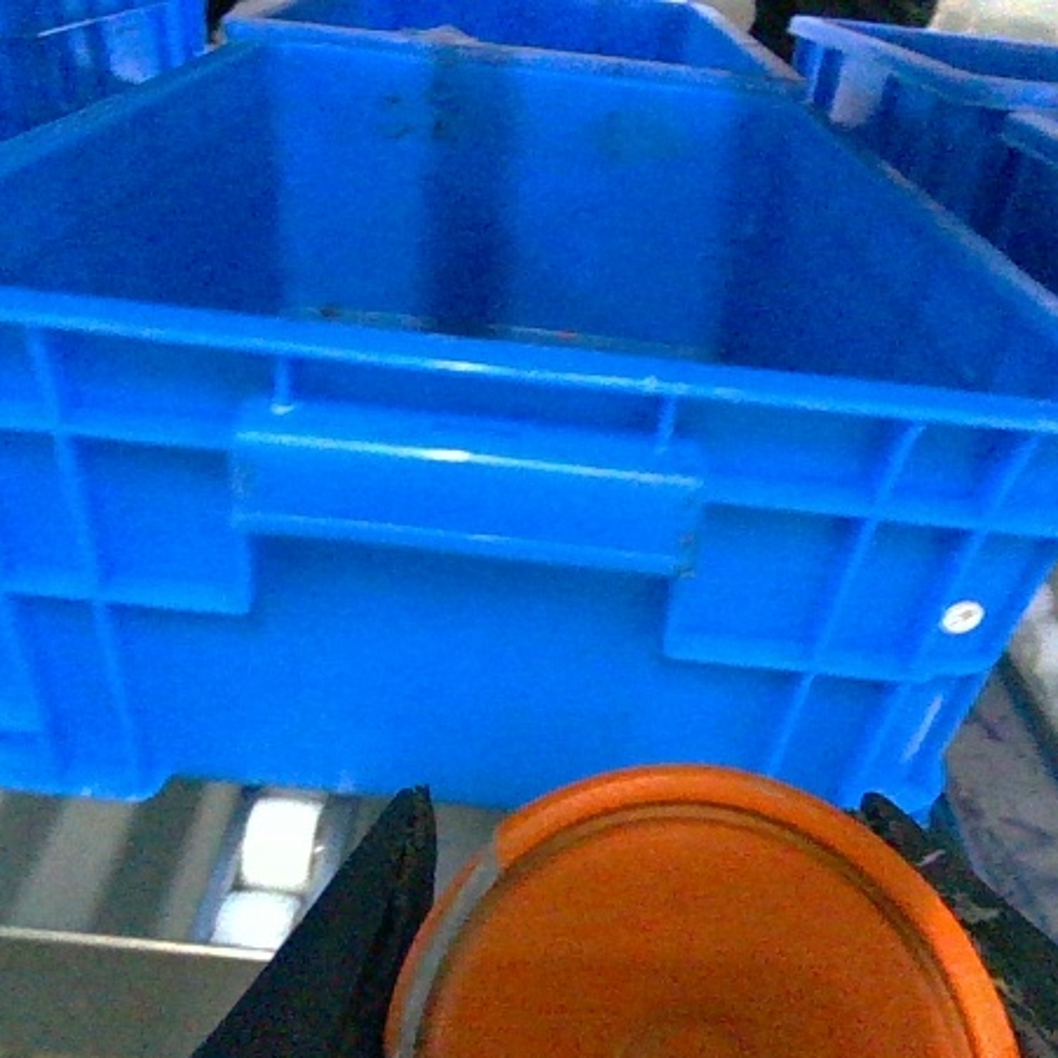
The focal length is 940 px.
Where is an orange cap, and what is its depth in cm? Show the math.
Location: (674, 944)
Edges: (414, 946), (972, 946)
Size in pixels = 972 - 414 = 558 px
Real size ≈ 4.0 cm
Distance from the camera = focal length · real size / size in pixels = 940 · 4.0 / 558 = 6.7 cm
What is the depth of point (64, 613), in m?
0.25
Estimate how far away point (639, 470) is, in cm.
19.9
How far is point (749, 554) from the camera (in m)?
0.23
